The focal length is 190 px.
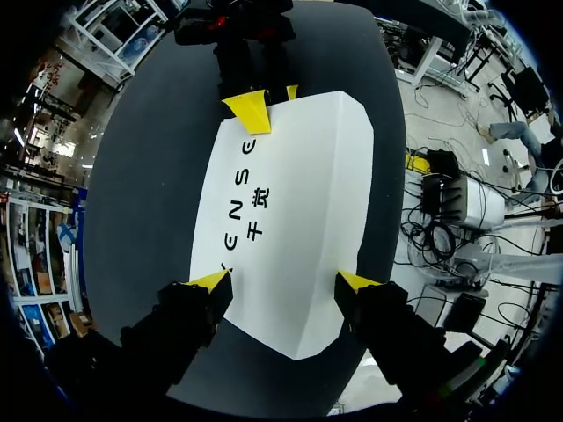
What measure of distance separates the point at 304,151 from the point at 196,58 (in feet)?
1.236

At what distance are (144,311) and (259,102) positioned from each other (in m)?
0.367

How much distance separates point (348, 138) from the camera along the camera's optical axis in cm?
11.0

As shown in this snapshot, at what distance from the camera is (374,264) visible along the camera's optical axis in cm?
18.1

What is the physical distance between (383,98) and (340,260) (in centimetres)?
23.2

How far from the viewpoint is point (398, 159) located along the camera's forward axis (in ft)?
0.620

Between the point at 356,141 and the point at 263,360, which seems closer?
the point at 356,141

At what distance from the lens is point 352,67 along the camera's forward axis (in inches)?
8.34

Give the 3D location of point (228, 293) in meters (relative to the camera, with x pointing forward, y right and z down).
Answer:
(0.102, -0.034, 0.053)

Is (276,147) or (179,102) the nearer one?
(276,147)

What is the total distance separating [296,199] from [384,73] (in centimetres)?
27.2

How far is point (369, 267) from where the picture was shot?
0.596 ft

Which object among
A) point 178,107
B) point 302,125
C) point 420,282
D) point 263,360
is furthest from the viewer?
point 420,282

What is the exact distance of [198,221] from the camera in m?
0.162

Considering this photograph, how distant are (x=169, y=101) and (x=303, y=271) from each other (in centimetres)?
36.4

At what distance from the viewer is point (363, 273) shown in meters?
0.182

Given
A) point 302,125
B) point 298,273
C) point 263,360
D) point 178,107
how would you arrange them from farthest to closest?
point 178,107 → point 263,360 → point 302,125 → point 298,273

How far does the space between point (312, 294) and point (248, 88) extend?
0.499 ft

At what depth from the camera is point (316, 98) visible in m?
0.117

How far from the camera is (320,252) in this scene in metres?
0.094

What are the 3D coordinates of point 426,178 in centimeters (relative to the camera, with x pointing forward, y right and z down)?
(78.8, 78.0, -15.2)

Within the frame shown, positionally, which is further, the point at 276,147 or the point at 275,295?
the point at 276,147

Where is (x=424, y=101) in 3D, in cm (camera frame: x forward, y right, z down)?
(90.2, 103.7, -77.3)
